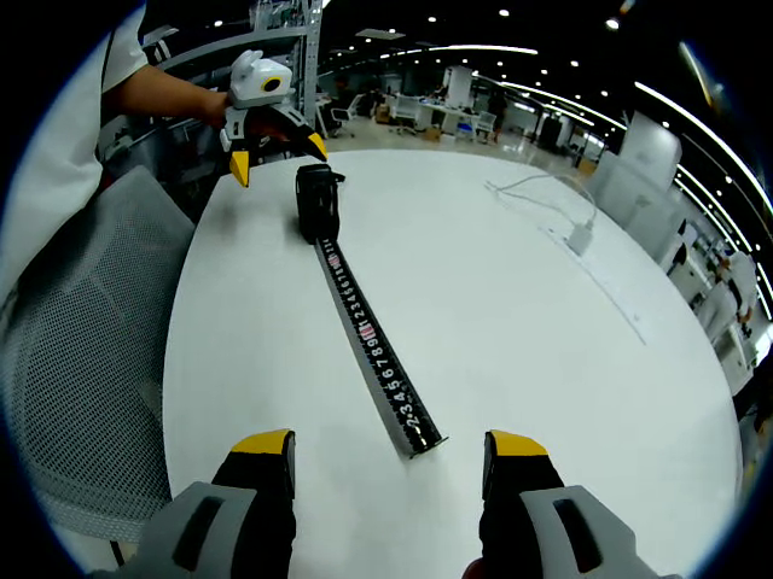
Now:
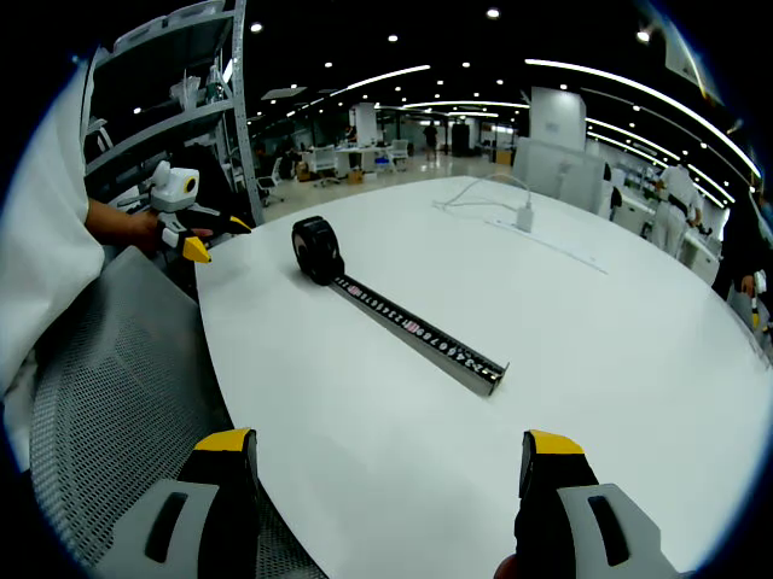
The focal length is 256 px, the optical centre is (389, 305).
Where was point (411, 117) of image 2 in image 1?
[507, 95]
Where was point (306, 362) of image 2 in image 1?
[244, 329]
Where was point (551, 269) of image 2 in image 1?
[582, 317]
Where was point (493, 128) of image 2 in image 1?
[585, 135]
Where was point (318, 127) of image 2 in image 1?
[410, 76]
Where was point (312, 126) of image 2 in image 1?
[404, 73]
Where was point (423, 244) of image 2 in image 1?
[446, 227]
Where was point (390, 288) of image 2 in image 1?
[376, 271]
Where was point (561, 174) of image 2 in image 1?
[636, 205]
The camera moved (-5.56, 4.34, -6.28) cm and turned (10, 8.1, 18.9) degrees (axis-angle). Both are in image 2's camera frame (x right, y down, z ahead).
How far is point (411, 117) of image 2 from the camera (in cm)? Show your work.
Same point in image 1: (507, 95)
Lens distortion: too large to triangulate
Estimated depth ≈ 455.3 cm
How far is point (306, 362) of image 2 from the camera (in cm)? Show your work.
Same point in image 1: (244, 329)
Lens distortion: too large to triangulate
Estimated depth ≈ 23.5 cm
